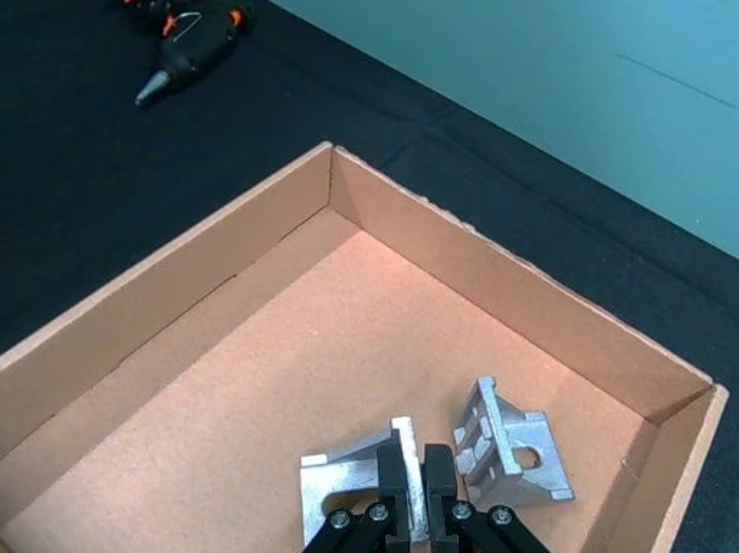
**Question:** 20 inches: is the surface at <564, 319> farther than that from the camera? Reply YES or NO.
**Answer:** NO.

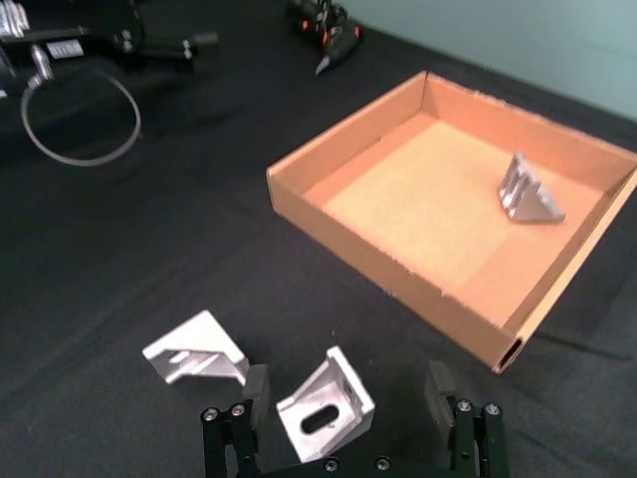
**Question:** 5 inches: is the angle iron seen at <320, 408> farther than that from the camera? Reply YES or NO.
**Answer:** YES.

